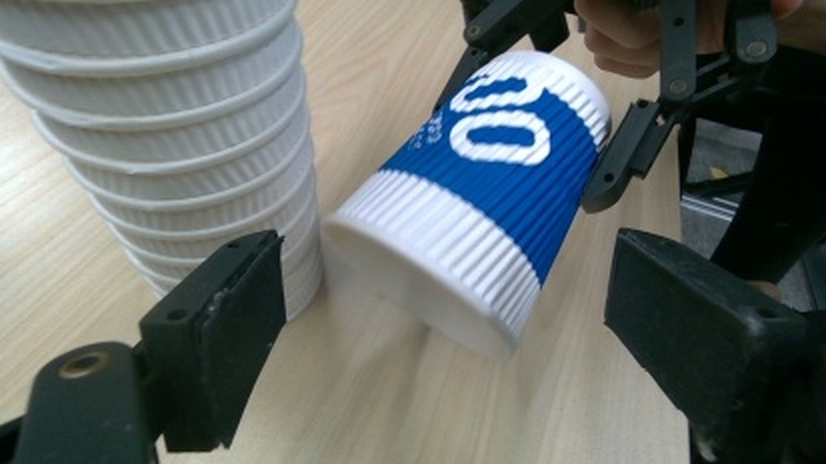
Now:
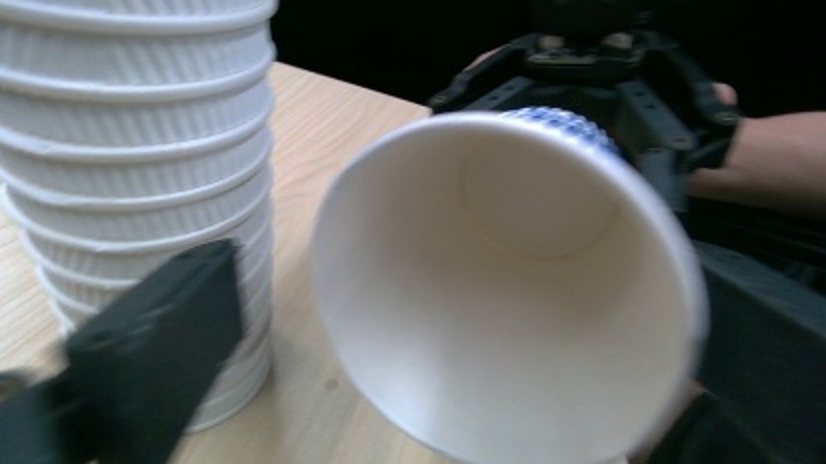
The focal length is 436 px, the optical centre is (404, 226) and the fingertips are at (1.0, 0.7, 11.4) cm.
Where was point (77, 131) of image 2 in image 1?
[78, 43]
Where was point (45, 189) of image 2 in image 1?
[65, 109]
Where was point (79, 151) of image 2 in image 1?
[86, 64]
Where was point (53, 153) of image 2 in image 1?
[61, 68]
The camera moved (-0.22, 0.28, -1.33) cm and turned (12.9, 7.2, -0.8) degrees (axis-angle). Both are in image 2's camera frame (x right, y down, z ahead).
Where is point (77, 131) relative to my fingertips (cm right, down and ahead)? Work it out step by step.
Match in image 1: (78, 43)
Lens distortion: small
Corrected for the turn = (78, 43) rotated by (-12.9, -7.2, 0.8) degrees = (14, 132)
Parallax in x = 14 - 77 = -63 px
Pixels from centre = 14 - 404 = -390 px
Depth = (focal length * move right - pixels from centre * move ahead) / parallax = (436 * (-0.22) - (-390) * (-1.33)) / (-63) = (-95.92 - 518.7) / (-63) = -614.62 / (-63) = 9.8 cm
Right of the camera = (x - centre x) * depth / focal length = (77 - 404) * 9.8 / 436 = -7.4 cm
Down from the camera = (y - centre y) * depth / focal length = (131 - 226) * 9.8 / 436 = -2.1 cm
Offset = (right, down, depth) - fingertips = (-7.4, -2.1, 9.8) - (1.0, 0.7, 11.4) = (-8.4, -2.8, -1.6) cm
Between the fingers? no
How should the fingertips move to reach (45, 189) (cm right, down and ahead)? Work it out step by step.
Match in image 1: (65, 109)
Lens distortion: small
Corrected for the turn = (65, 109) rotated by (-12.9, -7.2, 0.8) degrees = (-16, 197)
Parallax in x = -16 - 45 = -61 px
Pixels from centre = -16 - 404 = -420 px
Depth = (focal length * move right - pixels from centre * move ahead) / parallax = (436 * (-0.22) - (-420) * (-1.33)) / (-61) = (-95.92 - 558.6) / (-61) = -654.52 / (-61) = 10.7 cm
Right of the camera = (x - centre x) * depth / focal length = (45 - 404) * 10.7 / 436 = -8.8 cm
Down from the camera = (y - centre y) * depth / focal length = (189 - 226) * 10.7 / 436 = -0.9 cm
Offset = (right, down, depth) - fingertips = (-8.8, -0.9, 10.7) - (1.0, 0.7, 11.4) = (-9.8, -1.6, -0.7) cm
Between the fingers? no
